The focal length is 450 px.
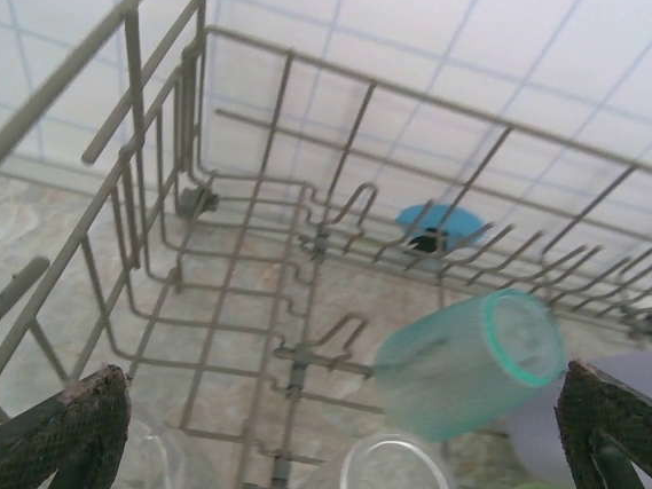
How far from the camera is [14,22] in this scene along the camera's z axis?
12.66 inches

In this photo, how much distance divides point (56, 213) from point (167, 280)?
11.3cm

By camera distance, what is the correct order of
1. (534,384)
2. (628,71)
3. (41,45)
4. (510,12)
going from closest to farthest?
1. (534,384)
2. (510,12)
3. (628,71)
4. (41,45)

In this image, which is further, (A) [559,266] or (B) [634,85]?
(A) [559,266]

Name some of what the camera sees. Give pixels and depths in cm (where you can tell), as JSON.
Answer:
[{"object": "clear cup", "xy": [395, 479]}, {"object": "teal cup", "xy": [466, 364], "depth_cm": 24.3}]

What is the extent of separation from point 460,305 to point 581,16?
20.3 cm

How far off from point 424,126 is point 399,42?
7.3 cm

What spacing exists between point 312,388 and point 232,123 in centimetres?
22.1

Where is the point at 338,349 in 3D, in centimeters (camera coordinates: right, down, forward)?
(1.0, 8.5, 36.5)

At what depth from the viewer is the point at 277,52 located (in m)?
0.316

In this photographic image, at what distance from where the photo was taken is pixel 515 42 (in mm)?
296

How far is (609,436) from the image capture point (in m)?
0.078

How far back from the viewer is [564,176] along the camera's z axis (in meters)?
0.380

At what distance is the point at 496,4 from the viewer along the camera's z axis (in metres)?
0.279

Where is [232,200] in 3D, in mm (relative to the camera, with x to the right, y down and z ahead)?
(-82, -38, 395)

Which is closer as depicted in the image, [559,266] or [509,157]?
[509,157]

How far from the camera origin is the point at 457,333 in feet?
0.812

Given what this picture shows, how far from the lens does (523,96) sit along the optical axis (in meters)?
0.326
